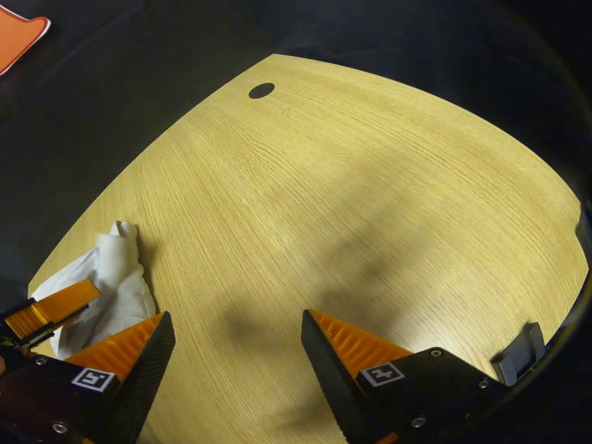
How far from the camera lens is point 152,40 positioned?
0.30 meters

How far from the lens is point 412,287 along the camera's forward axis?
0.19m

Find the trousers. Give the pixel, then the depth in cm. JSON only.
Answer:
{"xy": [113, 282], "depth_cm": 24.7}

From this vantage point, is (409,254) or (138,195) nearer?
(409,254)

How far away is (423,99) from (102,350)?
0.42m

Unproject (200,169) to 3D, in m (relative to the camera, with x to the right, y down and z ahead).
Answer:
(-0.147, -0.095, 0.361)

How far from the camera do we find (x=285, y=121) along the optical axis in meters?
0.34

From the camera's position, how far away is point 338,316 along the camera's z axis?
20.1 centimetres

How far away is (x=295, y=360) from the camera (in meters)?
0.19

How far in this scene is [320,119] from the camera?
0.32 m

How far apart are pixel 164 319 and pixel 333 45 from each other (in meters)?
0.68

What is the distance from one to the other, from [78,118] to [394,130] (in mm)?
557

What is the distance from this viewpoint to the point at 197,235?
0.980 feet

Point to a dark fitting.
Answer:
[517, 352]

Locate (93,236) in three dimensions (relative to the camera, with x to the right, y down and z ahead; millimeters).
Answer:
(-415, 42, 394)

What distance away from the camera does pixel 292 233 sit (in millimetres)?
255

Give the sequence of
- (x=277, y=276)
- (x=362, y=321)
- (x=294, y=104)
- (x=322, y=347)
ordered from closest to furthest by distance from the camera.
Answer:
(x=322, y=347)
(x=362, y=321)
(x=277, y=276)
(x=294, y=104)

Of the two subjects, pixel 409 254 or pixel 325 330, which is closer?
pixel 325 330

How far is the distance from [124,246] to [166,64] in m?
0.42
